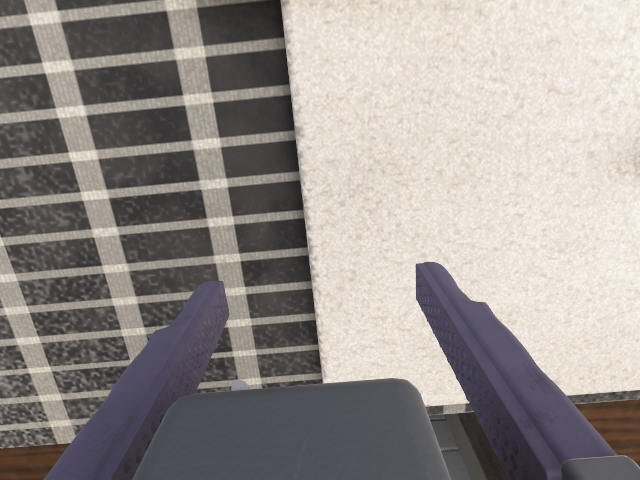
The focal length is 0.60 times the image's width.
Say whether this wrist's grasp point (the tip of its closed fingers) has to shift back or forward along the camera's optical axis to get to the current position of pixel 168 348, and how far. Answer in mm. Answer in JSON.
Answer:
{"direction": "back", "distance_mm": 50}

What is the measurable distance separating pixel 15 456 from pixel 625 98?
1771mm

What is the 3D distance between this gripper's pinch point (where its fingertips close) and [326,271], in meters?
0.079

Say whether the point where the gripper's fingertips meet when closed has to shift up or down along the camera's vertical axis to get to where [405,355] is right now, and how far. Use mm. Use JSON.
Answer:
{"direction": "down", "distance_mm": 58}

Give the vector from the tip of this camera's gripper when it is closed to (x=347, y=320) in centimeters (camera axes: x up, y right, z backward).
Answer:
(-3.2, 1.8, -9.1)

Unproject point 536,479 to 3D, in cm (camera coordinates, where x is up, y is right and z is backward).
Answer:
(-4.5, 4.0, -7.2)

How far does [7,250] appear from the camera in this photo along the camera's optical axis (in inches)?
10.09

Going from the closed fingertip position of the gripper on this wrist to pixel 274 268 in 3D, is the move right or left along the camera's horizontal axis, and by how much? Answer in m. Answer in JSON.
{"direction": "left", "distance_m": 0.031}

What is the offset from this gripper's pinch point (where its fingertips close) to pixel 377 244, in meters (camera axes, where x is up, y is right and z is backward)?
(0.019, 0.035, -0.074)

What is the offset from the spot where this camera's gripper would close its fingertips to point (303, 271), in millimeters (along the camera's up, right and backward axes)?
(0, -11, -94)

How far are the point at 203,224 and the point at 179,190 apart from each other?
2.6cm

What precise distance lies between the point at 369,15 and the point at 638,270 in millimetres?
227

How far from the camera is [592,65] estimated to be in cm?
20.9

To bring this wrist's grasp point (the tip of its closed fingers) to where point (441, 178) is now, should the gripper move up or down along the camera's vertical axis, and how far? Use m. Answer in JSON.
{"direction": "up", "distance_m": 0.057}

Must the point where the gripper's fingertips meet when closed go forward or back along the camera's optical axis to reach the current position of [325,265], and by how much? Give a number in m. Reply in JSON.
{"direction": "forward", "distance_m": 0.078}

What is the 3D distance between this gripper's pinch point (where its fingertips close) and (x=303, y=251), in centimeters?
9.2

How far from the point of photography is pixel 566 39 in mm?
205

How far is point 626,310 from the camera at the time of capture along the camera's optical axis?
0.256 m

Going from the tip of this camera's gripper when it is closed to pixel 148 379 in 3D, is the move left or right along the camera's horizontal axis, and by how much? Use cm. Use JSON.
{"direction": "left", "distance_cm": 4.6}

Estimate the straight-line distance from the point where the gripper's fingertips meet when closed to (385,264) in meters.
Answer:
0.088
